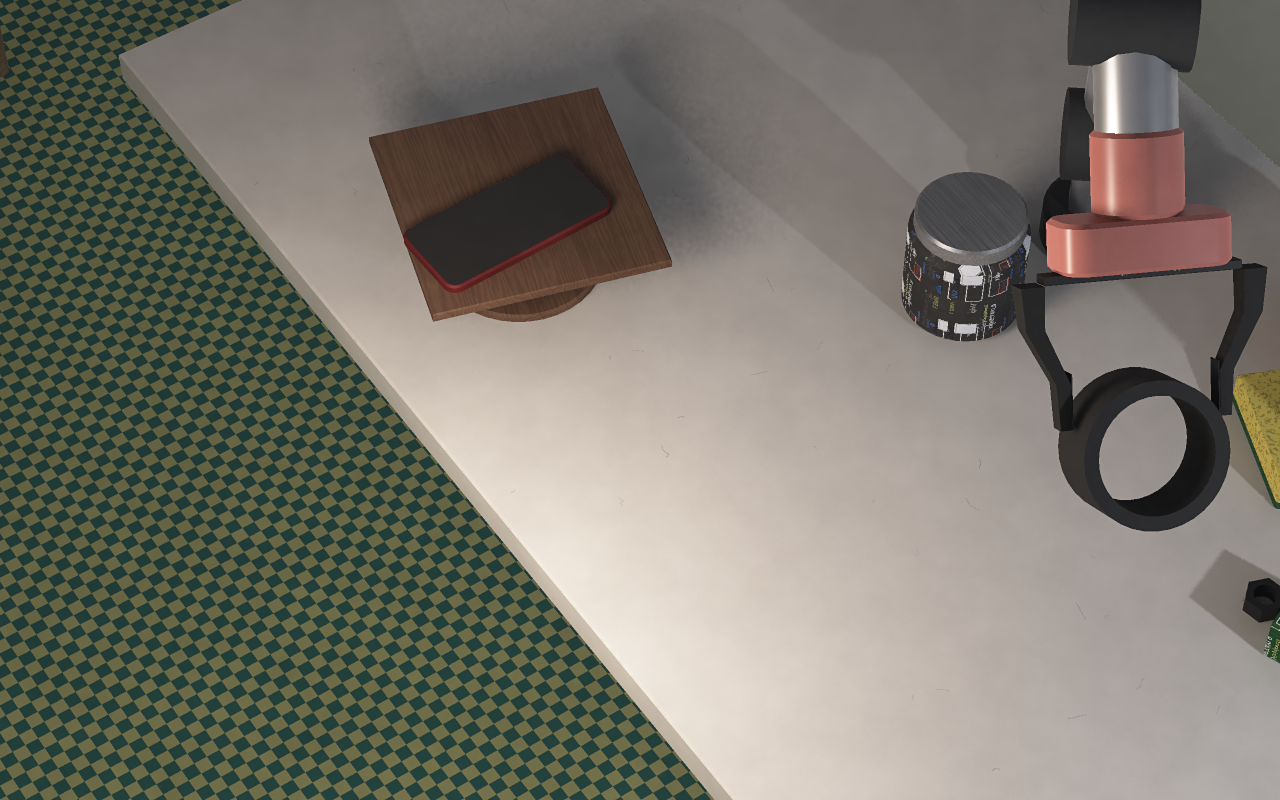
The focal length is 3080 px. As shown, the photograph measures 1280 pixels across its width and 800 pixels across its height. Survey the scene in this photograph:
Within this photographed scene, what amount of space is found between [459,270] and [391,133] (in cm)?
15.5

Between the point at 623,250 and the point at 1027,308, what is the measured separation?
0.43 m

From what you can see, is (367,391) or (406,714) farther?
(367,391)

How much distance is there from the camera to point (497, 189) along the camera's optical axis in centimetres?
225.2

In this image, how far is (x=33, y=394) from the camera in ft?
10.80

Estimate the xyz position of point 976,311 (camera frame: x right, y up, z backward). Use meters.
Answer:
(0.244, 0.064, -2.231)

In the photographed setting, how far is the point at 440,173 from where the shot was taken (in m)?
2.27

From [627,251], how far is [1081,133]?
0.34 m

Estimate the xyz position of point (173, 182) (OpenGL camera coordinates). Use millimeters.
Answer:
(-529, 247, -3492)

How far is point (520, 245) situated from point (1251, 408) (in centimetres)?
53.5

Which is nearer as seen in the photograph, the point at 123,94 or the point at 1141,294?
the point at 1141,294

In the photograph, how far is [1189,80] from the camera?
3020mm

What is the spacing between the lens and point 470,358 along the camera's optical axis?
225.2 centimetres

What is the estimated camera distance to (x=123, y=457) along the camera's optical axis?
10.627ft

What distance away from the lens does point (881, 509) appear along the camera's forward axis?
7.102 ft

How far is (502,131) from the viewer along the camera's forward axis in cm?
230.2

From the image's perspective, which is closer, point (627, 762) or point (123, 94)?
point (627, 762)
